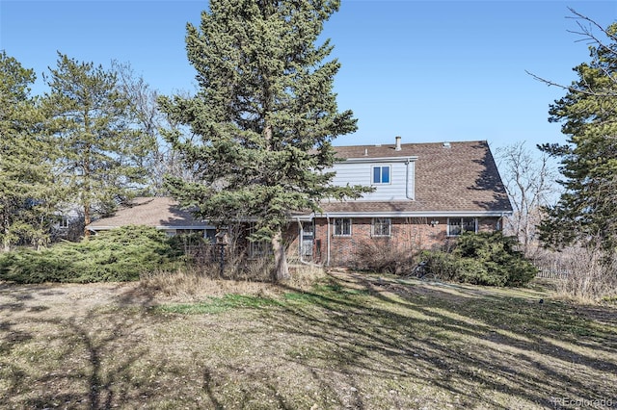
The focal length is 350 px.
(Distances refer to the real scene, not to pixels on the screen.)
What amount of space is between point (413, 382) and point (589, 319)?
7.07 metres

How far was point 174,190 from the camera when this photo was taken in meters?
11.4

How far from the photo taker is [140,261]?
42.7 feet

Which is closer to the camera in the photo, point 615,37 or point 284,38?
point 615,37

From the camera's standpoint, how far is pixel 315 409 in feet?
12.7

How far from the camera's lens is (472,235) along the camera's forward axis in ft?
51.1

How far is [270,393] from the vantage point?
4.22m

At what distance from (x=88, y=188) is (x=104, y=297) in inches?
535

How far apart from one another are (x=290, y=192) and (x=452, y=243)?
978 centimetres

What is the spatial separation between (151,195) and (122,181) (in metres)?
4.93

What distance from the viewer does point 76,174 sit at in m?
20.5

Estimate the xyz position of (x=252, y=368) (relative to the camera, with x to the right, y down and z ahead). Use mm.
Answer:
(-793, 2297, 4969)

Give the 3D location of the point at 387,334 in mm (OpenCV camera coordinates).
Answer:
(1548, 2555, 6965)

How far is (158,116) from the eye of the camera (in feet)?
96.2

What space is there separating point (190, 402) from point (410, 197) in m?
16.7

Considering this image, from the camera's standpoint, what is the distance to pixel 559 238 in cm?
1612

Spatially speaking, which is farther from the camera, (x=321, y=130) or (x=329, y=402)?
(x=321, y=130)

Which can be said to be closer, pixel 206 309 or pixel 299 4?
pixel 206 309

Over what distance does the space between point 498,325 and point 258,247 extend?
995 cm

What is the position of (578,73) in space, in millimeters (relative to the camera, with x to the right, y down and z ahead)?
(12574, -6119, 16438)

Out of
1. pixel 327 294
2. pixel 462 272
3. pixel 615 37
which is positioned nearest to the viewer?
pixel 615 37

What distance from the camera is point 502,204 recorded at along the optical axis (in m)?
17.2

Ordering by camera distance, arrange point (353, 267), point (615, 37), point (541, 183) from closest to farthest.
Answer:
point (615, 37) → point (353, 267) → point (541, 183)
